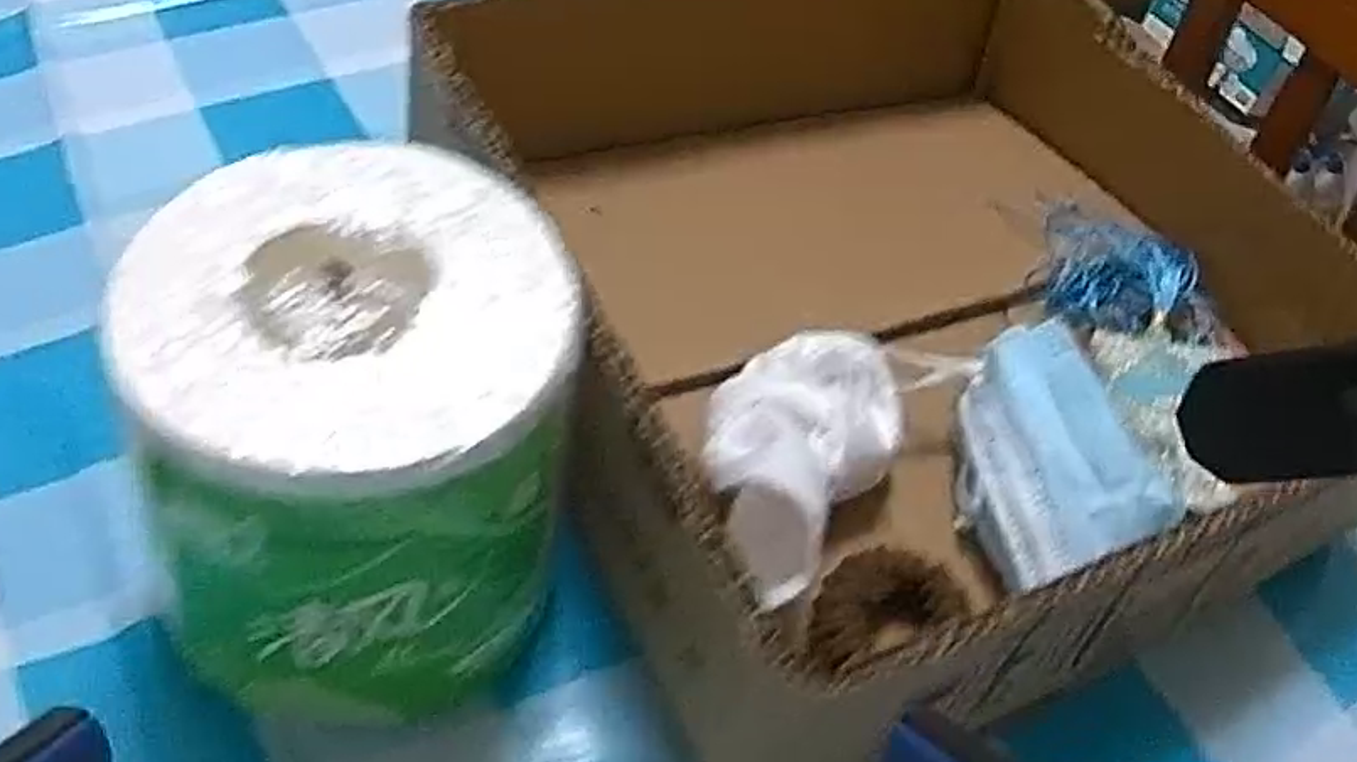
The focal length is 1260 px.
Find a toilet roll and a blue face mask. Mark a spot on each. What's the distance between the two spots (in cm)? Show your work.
Toilet roll: at (344, 425), depth ≈ 22.9 cm
Blue face mask: at (1061, 459), depth ≈ 30.6 cm
Difference across the image ≈ 17.5 cm
Depth difference = 30.6 - 22.9 = 7.7 cm
Total distance = √(difference across the image² + depth difference²) = √(17.5² + 7.7²) = 19.1 cm
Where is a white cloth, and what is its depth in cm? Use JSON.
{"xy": [808, 434], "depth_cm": 31.3}
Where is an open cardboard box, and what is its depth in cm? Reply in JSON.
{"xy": [1052, 37], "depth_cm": 43.5}
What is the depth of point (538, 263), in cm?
26.1
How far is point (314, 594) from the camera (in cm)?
24.9
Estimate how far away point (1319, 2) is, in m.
0.616
